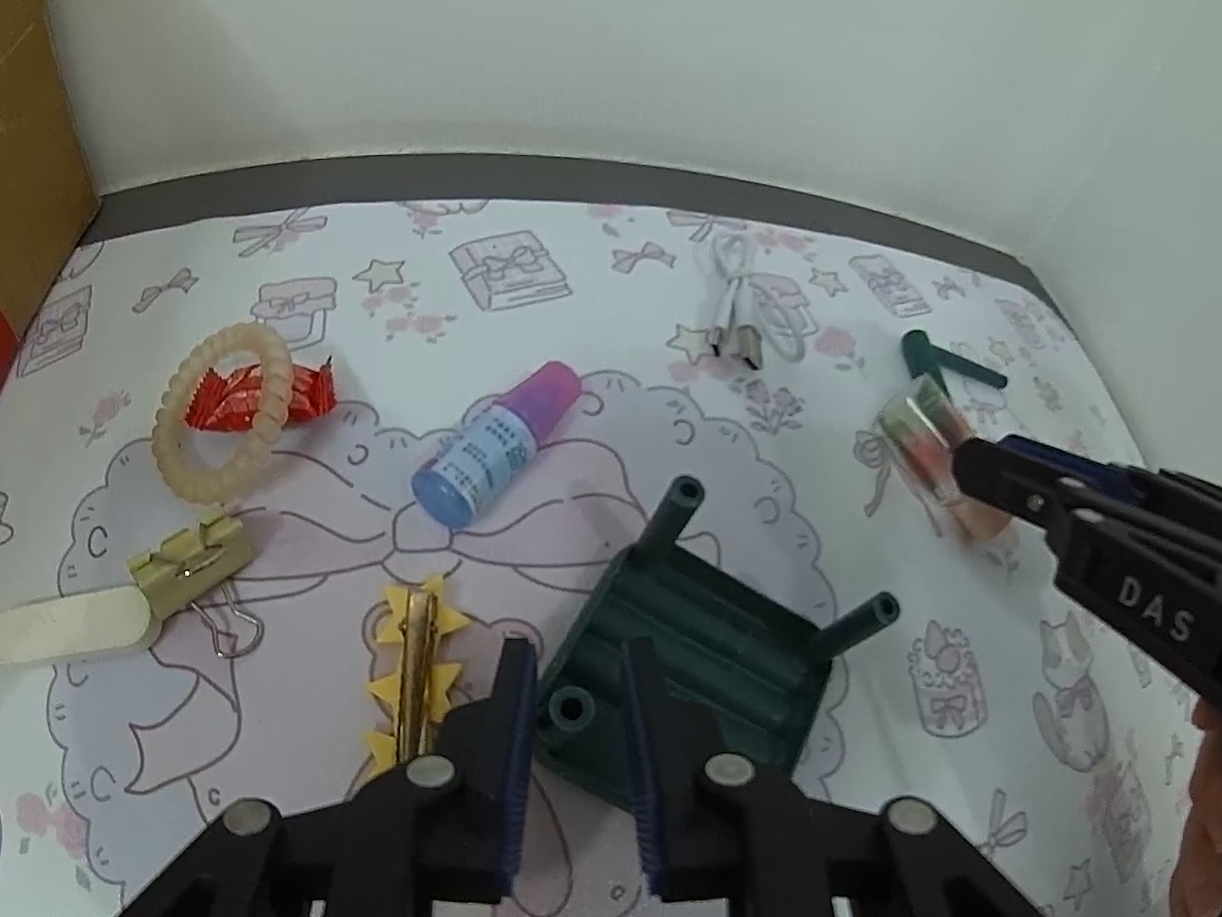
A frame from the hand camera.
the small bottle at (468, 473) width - 2 cm.
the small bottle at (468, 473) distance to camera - 15 cm.
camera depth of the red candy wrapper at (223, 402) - 15 cm.
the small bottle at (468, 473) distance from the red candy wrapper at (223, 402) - 8 cm.
